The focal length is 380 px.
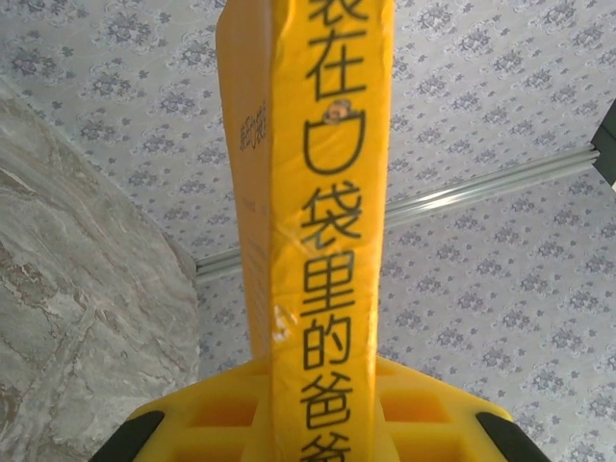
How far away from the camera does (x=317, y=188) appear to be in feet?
0.140

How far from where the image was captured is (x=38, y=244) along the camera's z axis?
0.433 m

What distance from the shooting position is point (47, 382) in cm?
39.3

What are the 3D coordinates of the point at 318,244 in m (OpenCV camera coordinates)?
(0.001, 0.002, 0.044)

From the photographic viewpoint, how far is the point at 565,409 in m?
0.630

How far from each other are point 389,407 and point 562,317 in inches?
31.00

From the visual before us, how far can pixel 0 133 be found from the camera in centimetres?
42.8

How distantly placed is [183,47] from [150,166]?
227mm

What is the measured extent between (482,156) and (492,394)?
469mm

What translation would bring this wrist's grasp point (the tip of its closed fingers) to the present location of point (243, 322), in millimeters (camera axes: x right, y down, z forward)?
(-157, 170, 753)

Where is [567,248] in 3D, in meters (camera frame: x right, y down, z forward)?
(0.519, 0.035, 0.763)

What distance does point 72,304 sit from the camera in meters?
0.460

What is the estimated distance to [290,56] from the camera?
0.040m

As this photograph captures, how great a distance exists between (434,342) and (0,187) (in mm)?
710

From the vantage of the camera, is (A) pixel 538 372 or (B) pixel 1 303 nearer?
(B) pixel 1 303

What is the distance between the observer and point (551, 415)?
2.066 ft

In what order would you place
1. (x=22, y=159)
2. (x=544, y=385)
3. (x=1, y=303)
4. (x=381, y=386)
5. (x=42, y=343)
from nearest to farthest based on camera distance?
1. (x=381, y=386)
2. (x=1, y=303)
3. (x=42, y=343)
4. (x=22, y=159)
5. (x=544, y=385)

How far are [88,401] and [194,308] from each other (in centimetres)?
35.5

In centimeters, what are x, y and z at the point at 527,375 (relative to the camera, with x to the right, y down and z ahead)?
(38.3, 25.7, 66.5)

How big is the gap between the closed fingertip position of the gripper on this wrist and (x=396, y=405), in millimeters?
26

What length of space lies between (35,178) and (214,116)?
25.5 cm

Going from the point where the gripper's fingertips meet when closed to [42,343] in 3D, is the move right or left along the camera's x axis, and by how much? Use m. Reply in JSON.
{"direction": "left", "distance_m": 0.292}

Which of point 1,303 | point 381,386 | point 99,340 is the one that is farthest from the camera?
point 99,340

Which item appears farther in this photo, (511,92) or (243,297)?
(243,297)

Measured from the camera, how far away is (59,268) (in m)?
0.456

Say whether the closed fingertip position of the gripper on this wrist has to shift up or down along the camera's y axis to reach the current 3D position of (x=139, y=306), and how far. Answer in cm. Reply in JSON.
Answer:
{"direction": "down", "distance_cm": 8.4}

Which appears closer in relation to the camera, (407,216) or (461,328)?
(461,328)
